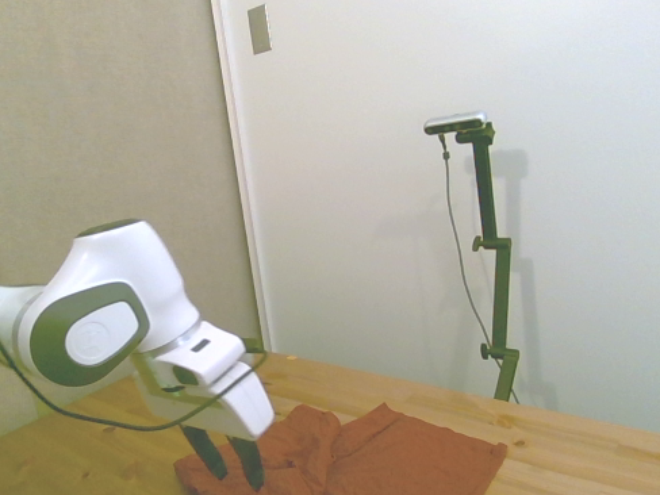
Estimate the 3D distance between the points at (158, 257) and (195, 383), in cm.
13.8
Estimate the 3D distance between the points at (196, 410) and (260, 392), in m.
0.090
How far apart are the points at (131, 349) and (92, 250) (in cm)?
10.4
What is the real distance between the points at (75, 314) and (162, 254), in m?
0.121
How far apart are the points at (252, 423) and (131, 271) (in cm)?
20.1
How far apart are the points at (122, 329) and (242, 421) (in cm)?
16.0
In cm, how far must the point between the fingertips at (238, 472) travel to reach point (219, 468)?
3.0
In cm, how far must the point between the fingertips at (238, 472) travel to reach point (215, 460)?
3.4
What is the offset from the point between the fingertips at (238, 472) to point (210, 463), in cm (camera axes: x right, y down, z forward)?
-3.7, -0.9, 0.8
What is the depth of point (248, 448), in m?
0.625
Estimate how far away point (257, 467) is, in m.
0.643
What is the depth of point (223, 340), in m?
0.567
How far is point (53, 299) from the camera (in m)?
0.489
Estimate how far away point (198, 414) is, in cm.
61.5
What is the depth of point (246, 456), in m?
0.625
